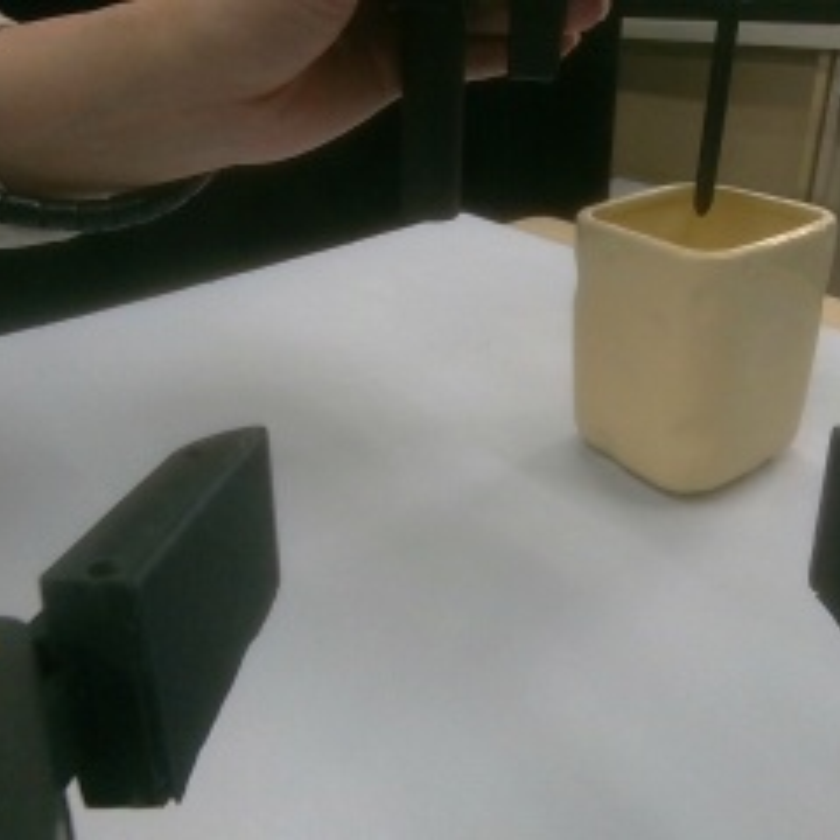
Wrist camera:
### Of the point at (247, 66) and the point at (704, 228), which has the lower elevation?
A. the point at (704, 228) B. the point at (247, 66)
A

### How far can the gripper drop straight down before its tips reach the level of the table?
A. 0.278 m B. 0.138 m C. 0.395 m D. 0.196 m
B

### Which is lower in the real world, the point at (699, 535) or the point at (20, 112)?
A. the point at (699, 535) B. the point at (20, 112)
A

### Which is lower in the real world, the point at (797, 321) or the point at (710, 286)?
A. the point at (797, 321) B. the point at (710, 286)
A

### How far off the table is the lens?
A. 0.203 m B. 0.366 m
A

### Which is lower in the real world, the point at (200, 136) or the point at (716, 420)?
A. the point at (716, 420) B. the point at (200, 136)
A

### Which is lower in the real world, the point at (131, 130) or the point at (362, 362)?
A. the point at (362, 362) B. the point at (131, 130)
A

